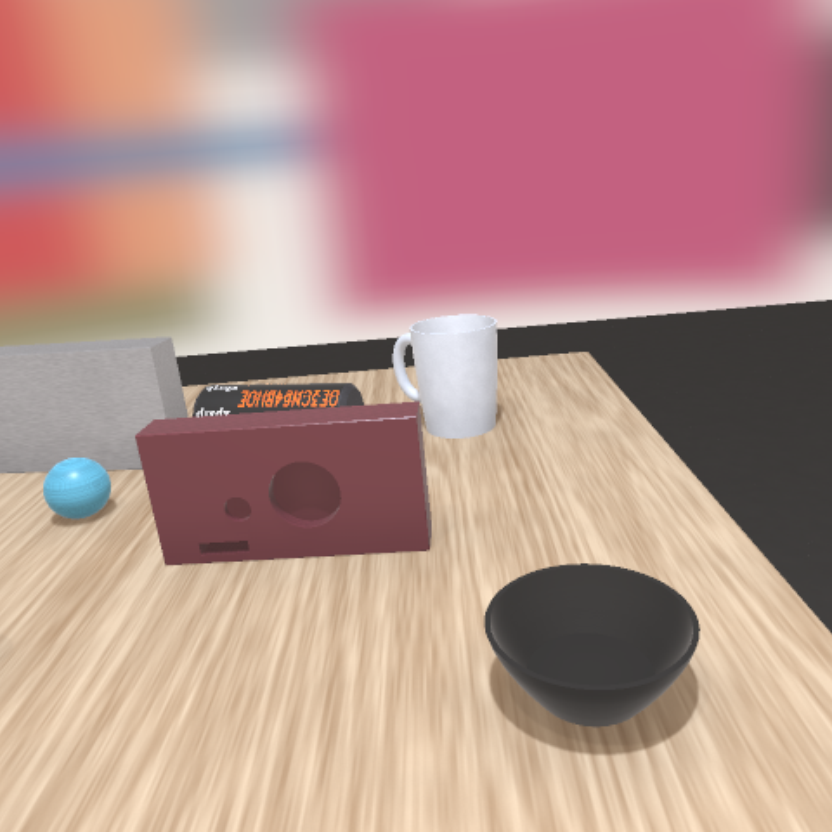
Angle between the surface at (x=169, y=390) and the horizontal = 89 degrees
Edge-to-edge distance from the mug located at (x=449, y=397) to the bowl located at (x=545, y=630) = 10.3 inches
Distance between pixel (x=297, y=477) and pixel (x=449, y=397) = 7.5 inches
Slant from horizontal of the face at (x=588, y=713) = 58 degrees
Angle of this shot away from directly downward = 71 degrees
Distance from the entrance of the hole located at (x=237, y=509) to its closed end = 0.2 inches
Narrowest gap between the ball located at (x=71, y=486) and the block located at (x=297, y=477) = 3.2 inches
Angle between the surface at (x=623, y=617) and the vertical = 32 degrees
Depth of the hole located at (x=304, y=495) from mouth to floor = 0.4 inches
